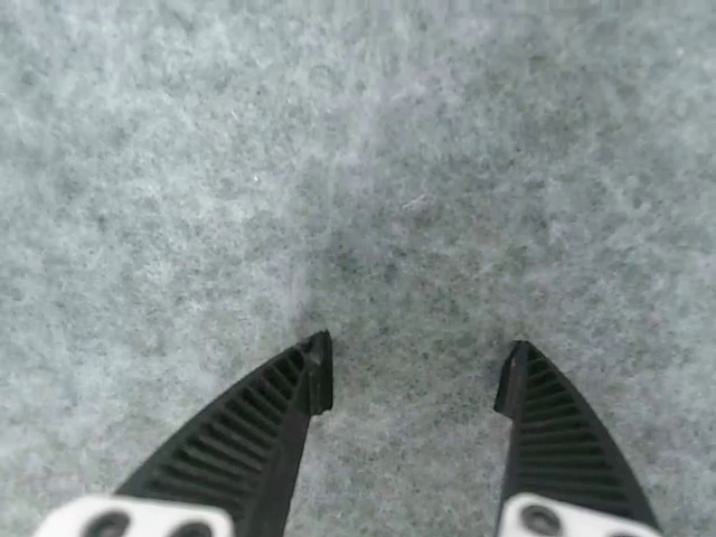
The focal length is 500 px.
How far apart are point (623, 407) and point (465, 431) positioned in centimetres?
3.9

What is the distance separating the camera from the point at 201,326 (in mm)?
125

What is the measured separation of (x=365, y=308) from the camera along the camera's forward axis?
123 millimetres

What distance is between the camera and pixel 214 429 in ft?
0.302

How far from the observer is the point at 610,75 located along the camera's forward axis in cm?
11.3

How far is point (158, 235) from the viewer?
0.123m

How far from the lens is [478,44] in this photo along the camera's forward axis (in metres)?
0.113

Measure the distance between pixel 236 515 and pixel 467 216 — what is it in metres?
0.078

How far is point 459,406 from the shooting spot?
0.125 metres

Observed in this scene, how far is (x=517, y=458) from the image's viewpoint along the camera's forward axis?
8.6 centimetres

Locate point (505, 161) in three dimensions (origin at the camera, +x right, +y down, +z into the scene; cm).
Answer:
(3.1, -2.5, 11.7)

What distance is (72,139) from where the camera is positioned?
0.397ft

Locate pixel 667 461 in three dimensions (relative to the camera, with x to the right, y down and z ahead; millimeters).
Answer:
(73, 48, 125)

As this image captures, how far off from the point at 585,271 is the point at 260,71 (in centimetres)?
8.9

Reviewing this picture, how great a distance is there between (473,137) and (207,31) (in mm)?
66

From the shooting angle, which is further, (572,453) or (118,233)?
(118,233)

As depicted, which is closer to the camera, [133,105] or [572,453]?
[572,453]

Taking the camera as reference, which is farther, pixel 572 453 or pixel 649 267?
pixel 649 267

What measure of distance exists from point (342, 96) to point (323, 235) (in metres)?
0.032

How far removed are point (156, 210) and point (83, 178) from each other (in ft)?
0.062

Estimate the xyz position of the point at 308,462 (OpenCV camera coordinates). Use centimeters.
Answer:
(-1.6, 4.9, 12.8)
